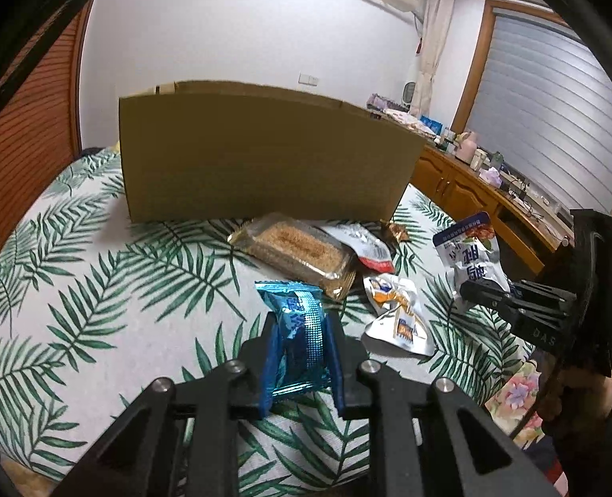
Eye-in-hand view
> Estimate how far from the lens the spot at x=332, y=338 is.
about 9.6 cm
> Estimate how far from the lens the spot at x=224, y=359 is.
about 12.8 cm
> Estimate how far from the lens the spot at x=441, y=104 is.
about 161.2 cm
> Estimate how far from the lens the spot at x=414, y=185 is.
about 158.8 cm
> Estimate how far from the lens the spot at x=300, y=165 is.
about 21.7 cm
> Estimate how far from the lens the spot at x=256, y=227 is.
about 20.1 cm
